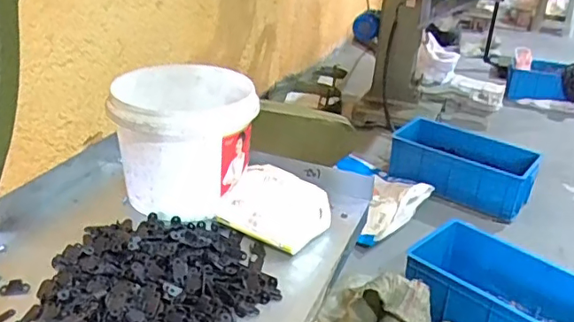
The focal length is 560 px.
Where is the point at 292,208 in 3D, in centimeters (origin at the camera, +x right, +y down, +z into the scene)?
(0.7, 5.9, 69.8)

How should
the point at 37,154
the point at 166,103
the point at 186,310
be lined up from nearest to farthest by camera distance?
1. the point at 186,310
2. the point at 166,103
3. the point at 37,154

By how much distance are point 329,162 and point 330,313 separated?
678 millimetres

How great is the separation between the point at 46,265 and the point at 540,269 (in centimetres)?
159.8

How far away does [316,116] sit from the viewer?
1840mm

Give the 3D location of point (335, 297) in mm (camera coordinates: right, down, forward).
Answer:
(146, 413, 1696)

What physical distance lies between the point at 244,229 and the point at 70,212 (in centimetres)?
23.3

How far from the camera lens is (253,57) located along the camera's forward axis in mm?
2888

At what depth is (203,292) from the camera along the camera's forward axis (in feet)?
1.907

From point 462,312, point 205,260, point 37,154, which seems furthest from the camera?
point 37,154

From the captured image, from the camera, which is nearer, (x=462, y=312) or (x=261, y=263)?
(x=261, y=263)

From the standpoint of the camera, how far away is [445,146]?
260.0 cm

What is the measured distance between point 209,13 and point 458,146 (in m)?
1.302

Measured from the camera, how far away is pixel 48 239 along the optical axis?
679mm

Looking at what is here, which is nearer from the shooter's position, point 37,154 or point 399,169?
point 37,154

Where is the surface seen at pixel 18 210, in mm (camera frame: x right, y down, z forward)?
(-334, 61, 699)

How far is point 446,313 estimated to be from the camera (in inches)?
62.39

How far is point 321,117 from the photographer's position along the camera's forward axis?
72.23 inches

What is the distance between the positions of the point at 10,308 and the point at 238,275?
9.17 inches

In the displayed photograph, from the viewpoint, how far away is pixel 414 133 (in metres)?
2.618

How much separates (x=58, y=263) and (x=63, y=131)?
132.6cm

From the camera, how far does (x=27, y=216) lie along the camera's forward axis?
701 mm

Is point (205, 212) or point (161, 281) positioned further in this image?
point (205, 212)
